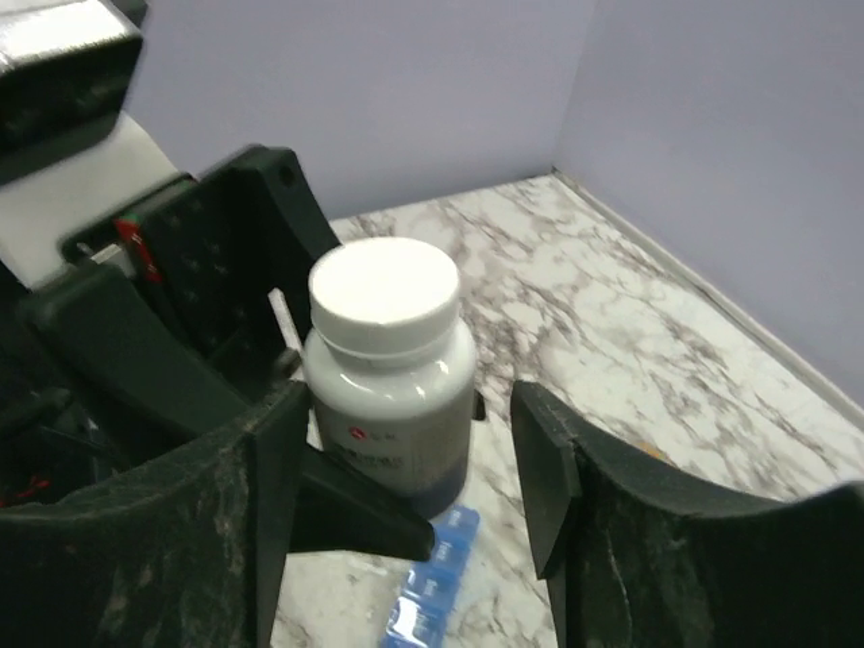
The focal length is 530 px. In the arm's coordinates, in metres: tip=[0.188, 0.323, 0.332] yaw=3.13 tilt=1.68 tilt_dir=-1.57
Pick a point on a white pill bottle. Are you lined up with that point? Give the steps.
White pill bottle: at (392, 351)
Going straight down, the gripper lands at: (410, 391)
Gap right in the picture ≈ -0.006 m
Gap up in the picture ≈ -0.006 m (as if seen from straight overhead; perspective puts the point's pixel above the landing spot)
Picture right, in the arm's axes = (cos(yaw), sin(yaw)) = (cos(3.13), sin(3.13)) = (-1.000, 0.012)
Picture up, in the arm's axes = (-sin(yaw), cos(yaw)) = (-0.012, -1.000)
Move = gap right × picture right + gap up × picture up = -0.006 × (-1.000, 0.012) + (-0.006) × (-0.012, -1.000) = (0.006, 0.006) m
Target = tip + move = (0.188, 0.323) + (0.006, 0.006) = (0.194, 0.329) m
Length of the move = √(0.006² + 0.006²) = 0.008 m
Lined up (within 0.02 m)? 0.008 < 0.02, so yes
